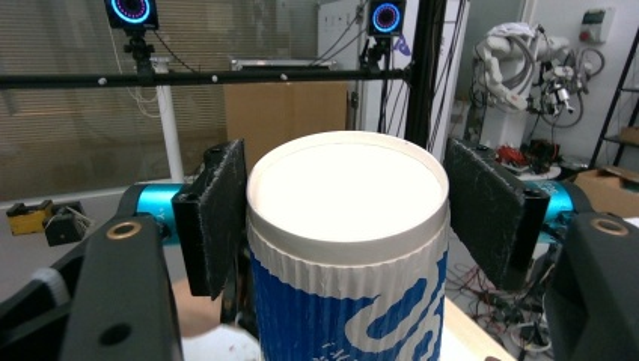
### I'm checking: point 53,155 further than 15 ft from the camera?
no

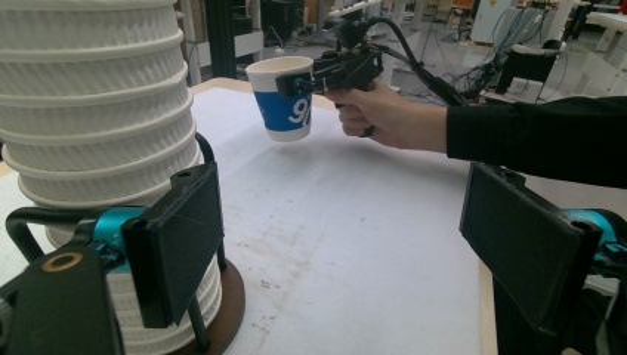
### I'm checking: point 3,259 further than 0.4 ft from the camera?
yes

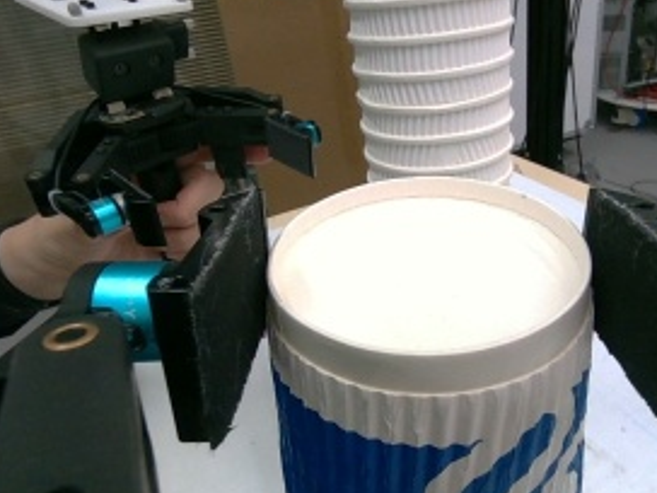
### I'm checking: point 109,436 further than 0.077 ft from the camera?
yes

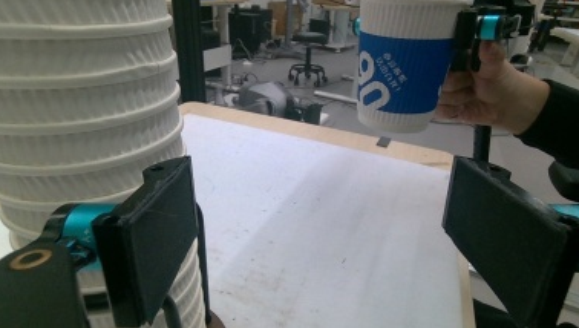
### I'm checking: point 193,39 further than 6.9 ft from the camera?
no

